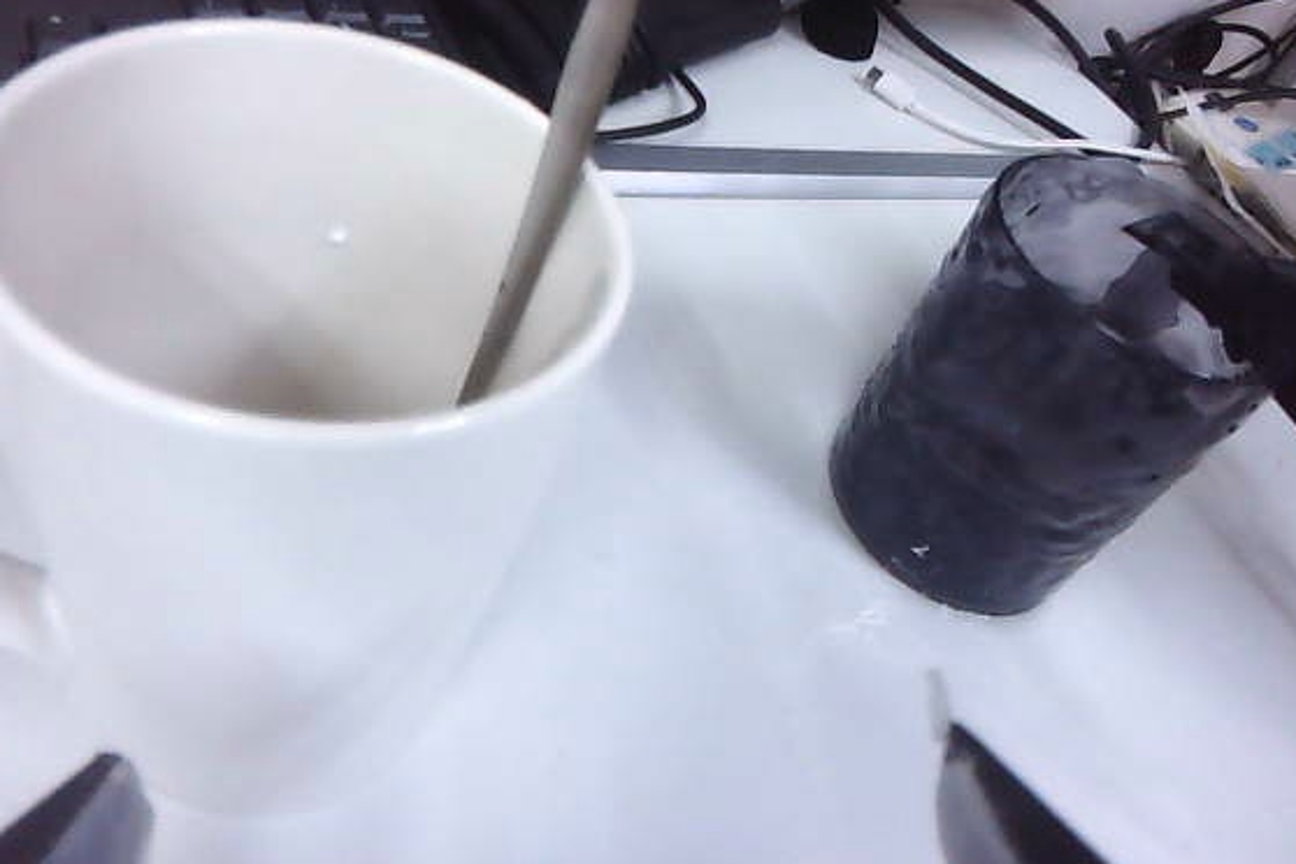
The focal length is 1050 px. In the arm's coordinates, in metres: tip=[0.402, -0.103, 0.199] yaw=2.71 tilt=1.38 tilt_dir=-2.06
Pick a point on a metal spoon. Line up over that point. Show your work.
Metal spoon: pixel (605, 24)
Spot straight below the gripper: below the image
Error right in the image ~ -0.005 m
Error up in the image ~ 0.085 m
Image right, in the arm's axes = (cos(yaw), sin(yaw)) = (cos(2.71), sin(2.71)) = (-0.908, 0.418)
Image up, in the arm's axes = (-sin(yaw), cos(yaw)) = (-0.418, -0.908)
Move = error right * image right + error up * image up = -0.005 * (-0.908, 0.418) + 0.085 * (-0.418, -0.908) = (-0.031, -0.079) m
New position = tip + move = (0.402, -0.103) + (-0.031, -0.079) = (0.371, -0.182) m
Length of the move = sqrt((-0.031)**2 + (-0.079)**2) = 0.085 m
Lined up before the move (within 0.02 m)? 0.085 >= 0.02, so no
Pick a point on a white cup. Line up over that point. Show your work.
White cup: pixel (233, 231)
Spot straight below the gripper: below the image
Error right in the image ~ -0.054 m
Error up in the image ~ 0.102 m
Image right, in the arm's axes = (cos(yaw), sin(yaw)) = (cos(2.71), sin(2.71)) = (-0.908, 0.418)
Image up, in the arm's axes = (-sin(yaw), cos(yaw)) = (-0.418, -0.908)
Move = error right * image right + error up * image up = -0.054 * (-0.908, 0.418) + 0.102 * (-0.418, -0.908) = (0.006, -0.115) m
New position = tip + move = (0.402, -0.103) + (0.006, -0.115) = (0.408, -0.218) m
Length of the move = sqrt(0.006**2 + (-0.115)**2) = 0.115 m
Lined up before the move (within 0.02 m)? 0.115 >= 0.02, so no
